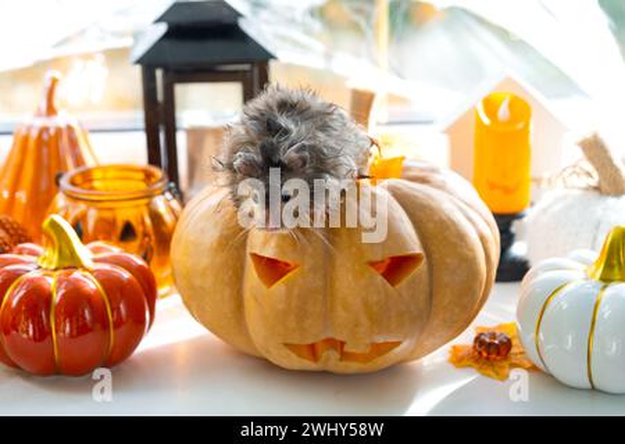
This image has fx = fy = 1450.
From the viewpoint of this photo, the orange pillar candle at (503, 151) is 44.2 inches away.
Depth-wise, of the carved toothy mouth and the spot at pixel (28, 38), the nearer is the carved toothy mouth.
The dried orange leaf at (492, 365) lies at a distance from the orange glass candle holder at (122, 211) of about 11.9 inches.
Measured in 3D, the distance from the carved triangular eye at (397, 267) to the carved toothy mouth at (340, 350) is 2.7 inches.
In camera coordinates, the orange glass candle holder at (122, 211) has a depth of 42.9 inches.
